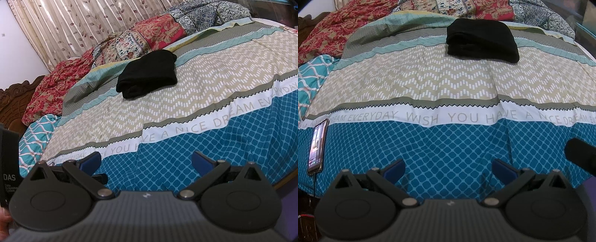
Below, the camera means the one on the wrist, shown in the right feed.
* **depth reading for the pants at (481, 39):** 29.6 centimeters
* **more distant of the bedspread at (447, 147) / the spot at pixel (463, 115):** the spot at pixel (463, 115)
* **greater camera distance (the spot at pixel (404, 216), the spot at pixel (489, 36)):** the spot at pixel (489, 36)
* **the spot at pixel (422, 164) camera range:** 19.1 centimeters
* **depth at the spot at pixel (422, 26):** 49.2 centimeters
